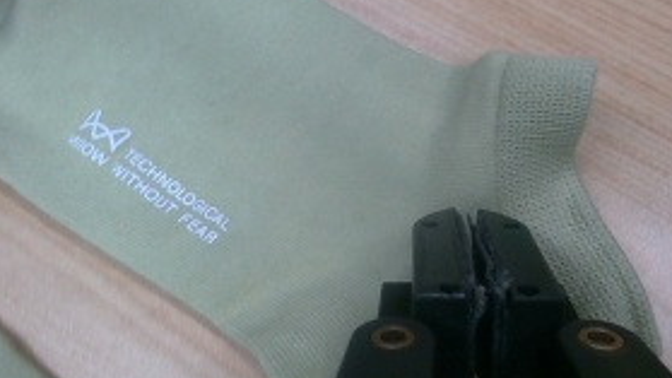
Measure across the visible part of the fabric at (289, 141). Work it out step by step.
Real size ≈ 8.2 cm
Opposite edges: (227, 333), (332, 11)
Size in pixels = √((332 - 227)² + (333 - 11)²) = 339 px
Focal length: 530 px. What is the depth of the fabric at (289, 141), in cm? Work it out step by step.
Depth = focal length × real size / size in pixels = 530 × 8.2 / 339 = 12.8 cm
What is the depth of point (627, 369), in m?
0.064
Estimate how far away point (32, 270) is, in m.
0.113
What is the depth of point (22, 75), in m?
0.125
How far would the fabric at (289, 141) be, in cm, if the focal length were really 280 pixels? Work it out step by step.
Depth = focal length × real size / size in pixels = 280 × 8.2 / 339 = 6.8 cm
